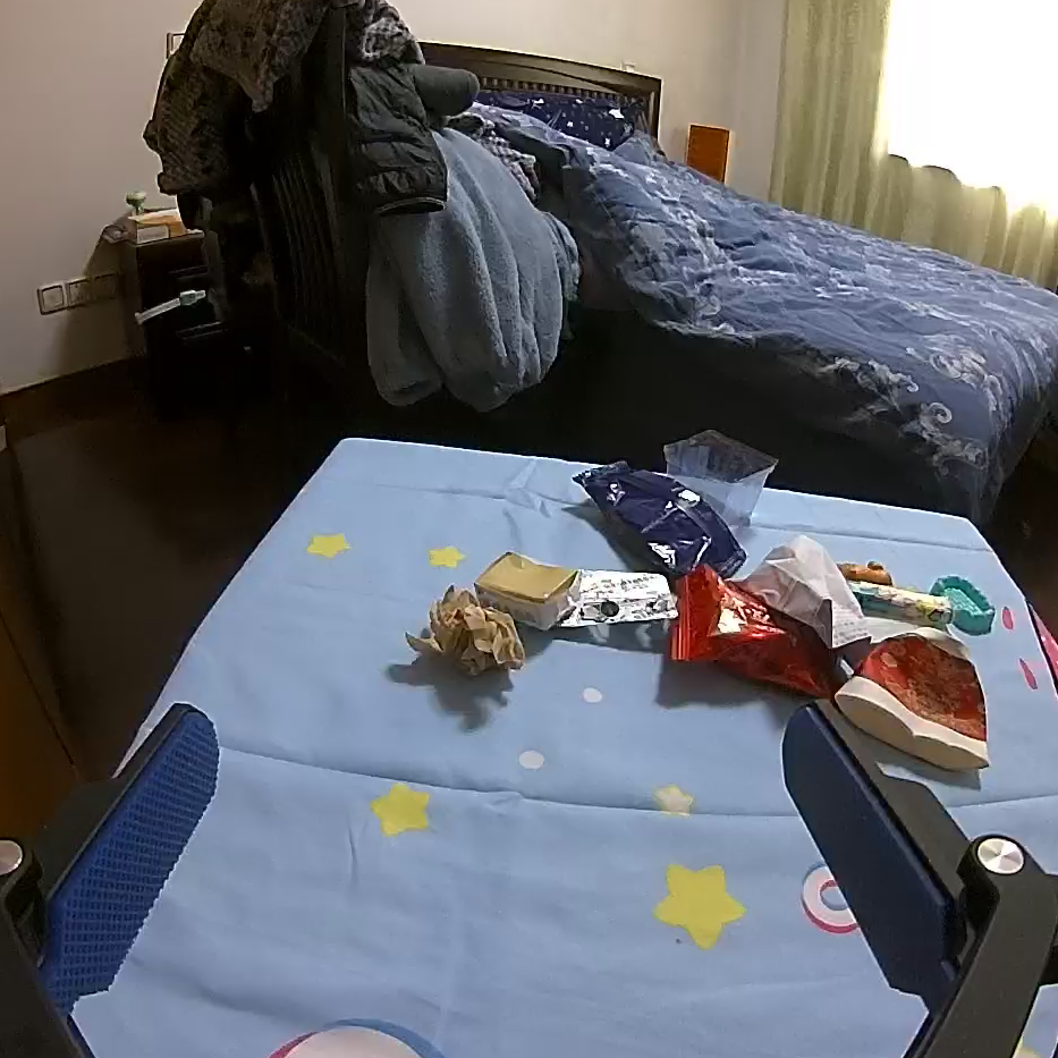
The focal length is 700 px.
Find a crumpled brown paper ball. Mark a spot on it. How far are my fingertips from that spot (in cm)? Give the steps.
Where the fingertips would meet: at (493, 691), depth ≈ 13.1 cm
Crumpled brown paper ball: at (468, 633), depth ≈ 34.7 cm
Forward = object depth − fingertip depth = 34.7 − 13.1 = 21.6 cm
Right of the fingertips ≈ -1.3 cm
Down from the fingertips ≈ 2.7 cm
Straight-line distance = √(forward² + right² + down²) = √(21.6² + (-1.3)² + 2.7²) = 21.8 cm
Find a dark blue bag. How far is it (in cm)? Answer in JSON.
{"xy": [661, 514], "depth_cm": 45.8}
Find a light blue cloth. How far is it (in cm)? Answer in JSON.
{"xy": [485, 877], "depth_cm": 25.4}
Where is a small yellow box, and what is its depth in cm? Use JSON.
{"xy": [527, 587], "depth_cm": 37.9}
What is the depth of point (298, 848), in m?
0.259
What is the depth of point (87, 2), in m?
1.394
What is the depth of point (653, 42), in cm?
269.2
